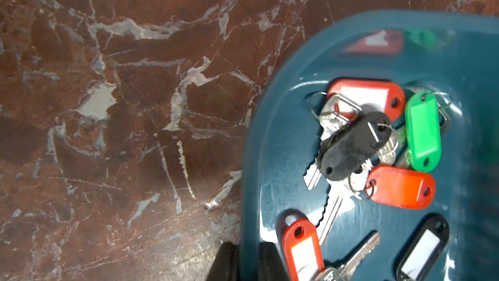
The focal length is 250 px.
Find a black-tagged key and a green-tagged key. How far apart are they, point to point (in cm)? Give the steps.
Black-tagged key: at (355, 143), depth ≈ 14.7 cm
Green-tagged key: at (420, 110), depth ≈ 15.2 cm
Gap in the image plane ≈ 4.5 cm
Depth gap = 15.2 - 14.7 = 0.5 cm
Straight-line distance = √(gap in the image plane² + depth gap²) = √(4.5² + 0.5²) = 4.5 cm
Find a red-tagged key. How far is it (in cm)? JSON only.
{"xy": [398, 187], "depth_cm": 15.5}
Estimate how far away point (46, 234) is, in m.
0.13
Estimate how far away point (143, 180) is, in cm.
13.7
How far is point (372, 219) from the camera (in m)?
0.16
